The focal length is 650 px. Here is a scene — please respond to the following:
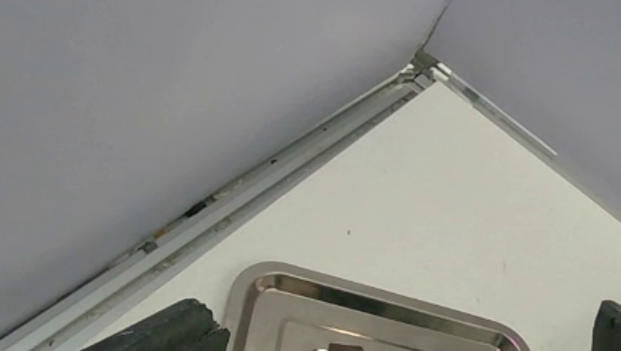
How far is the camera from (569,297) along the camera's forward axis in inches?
23.65

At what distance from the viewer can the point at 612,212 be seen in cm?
72.1

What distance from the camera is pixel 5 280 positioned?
0.43 metres

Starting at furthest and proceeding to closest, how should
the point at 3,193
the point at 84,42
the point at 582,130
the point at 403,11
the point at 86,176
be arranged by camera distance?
1. the point at 582,130
2. the point at 403,11
3. the point at 86,176
4. the point at 3,193
5. the point at 84,42

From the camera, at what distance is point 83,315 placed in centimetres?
48.1

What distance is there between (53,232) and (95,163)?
0.184ft

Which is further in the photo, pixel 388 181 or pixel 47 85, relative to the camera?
pixel 388 181

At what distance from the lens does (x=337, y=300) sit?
0.52m

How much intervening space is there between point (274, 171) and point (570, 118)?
0.36m

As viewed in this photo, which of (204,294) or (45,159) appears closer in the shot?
(45,159)

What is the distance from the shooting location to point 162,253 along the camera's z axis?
538mm

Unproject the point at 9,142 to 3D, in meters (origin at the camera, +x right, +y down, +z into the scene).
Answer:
(-0.146, -0.015, 0.351)

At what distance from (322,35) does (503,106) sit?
0.33 metres

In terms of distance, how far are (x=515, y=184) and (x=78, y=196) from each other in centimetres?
45.5

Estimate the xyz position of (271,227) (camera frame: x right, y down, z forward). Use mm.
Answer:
(-30, 44, 554)

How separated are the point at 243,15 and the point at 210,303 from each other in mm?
206

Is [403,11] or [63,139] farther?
[403,11]

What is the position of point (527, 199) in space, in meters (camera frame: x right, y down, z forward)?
(0.239, 0.025, 0.687)

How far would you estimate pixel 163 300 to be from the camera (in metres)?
0.48

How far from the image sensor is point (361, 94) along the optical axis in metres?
0.76

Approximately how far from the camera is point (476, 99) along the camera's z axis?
796mm

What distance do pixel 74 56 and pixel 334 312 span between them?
26.9 centimetres

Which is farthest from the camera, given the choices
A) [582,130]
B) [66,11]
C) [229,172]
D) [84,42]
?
[582,130]
